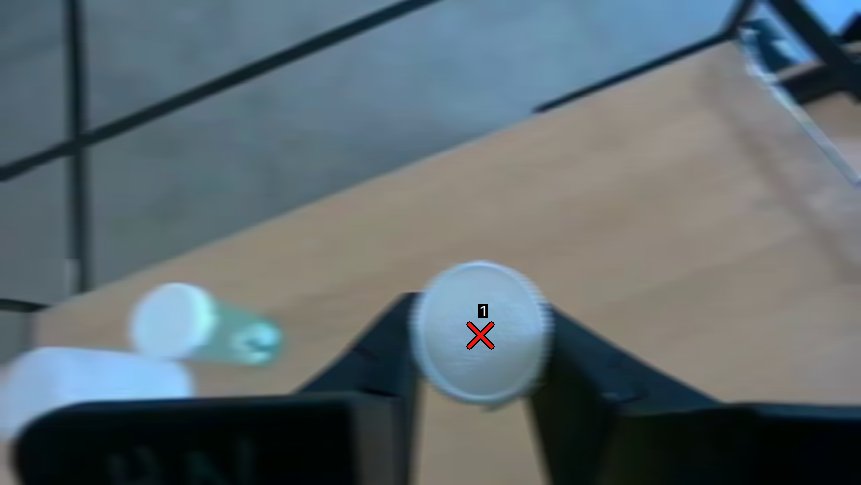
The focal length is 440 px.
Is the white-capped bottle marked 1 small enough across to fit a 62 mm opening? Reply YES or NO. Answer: YES
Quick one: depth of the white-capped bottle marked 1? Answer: 84 mm
